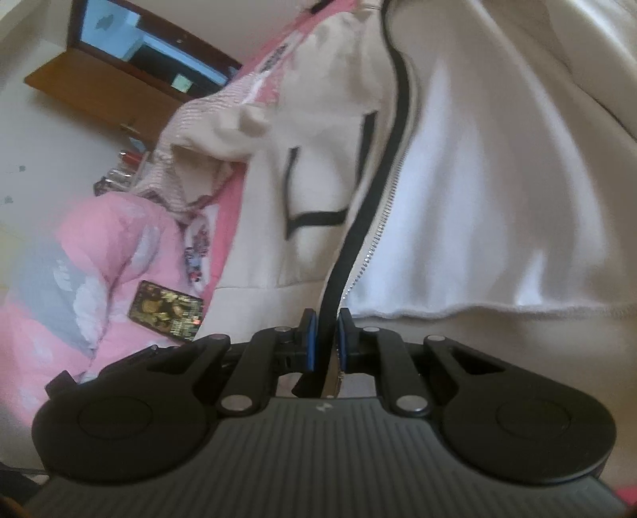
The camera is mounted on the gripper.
Question: Straight-line distance, the point at (171, 248) to the point at (458, 199)?
[A] 0.051 m
[B] 0.108 m
[C] 0.231 m
[D] 0.495 m
Answer: D

Question: Straight-line distance, the point at (444, 195) to the point at (365, 43)?
[A] 0.535 m
[B] 0.247 m
Answer: B

Question: Straight-line distance, the point at (381, 310) to the pink quilt at (92, 259)?
[A] 0.453 m
[B] 0.777 m
Answer: A

